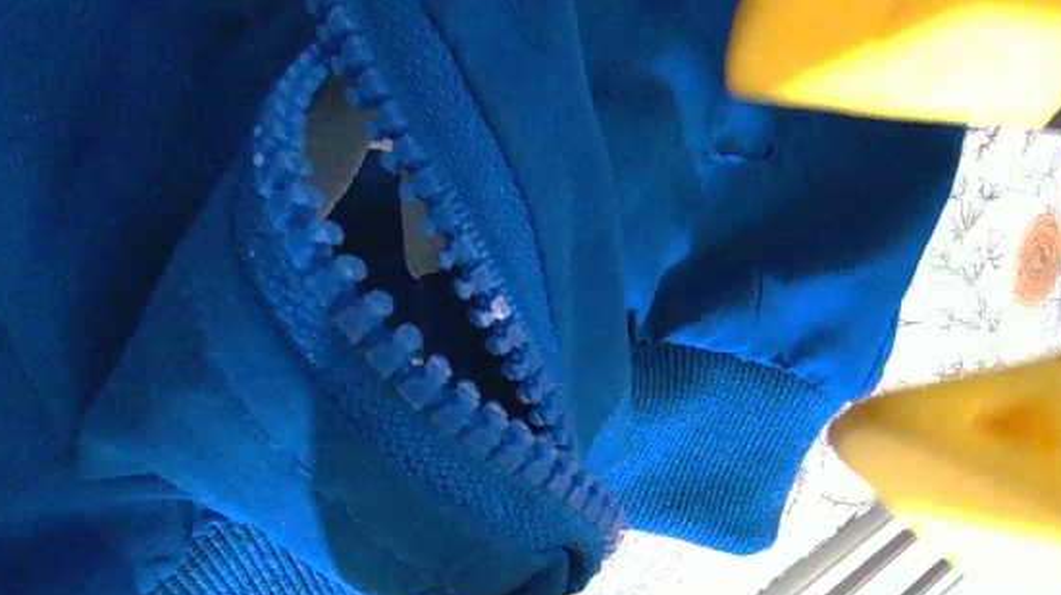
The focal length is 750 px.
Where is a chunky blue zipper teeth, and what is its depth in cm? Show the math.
Position in the image: (538, 455)
Endpoints: (334, 323), (480, 238)
Size in the image = √((480 - 334)² + (323 - 238)²) = 169 px
True size ≈ 1.8 cm
Distance from the camera = focal length × true size / size in the image = 750 × 1.8 / 169 = 8.0 cm
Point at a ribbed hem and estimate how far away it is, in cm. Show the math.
Position in the image: (726, 426)
Endpoints: (695, 541), (741, 360)
Size in the image = √((741 - 695)² + (541 - 360)²) = 187 px
True size ≈ 4.3 cm
Distance from the camera = focal length × true size / size in the image = 750 × 4.3 / 187 = 17.2 cm
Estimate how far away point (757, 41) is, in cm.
9.4
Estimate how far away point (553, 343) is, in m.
0.087
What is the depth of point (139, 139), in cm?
9.4
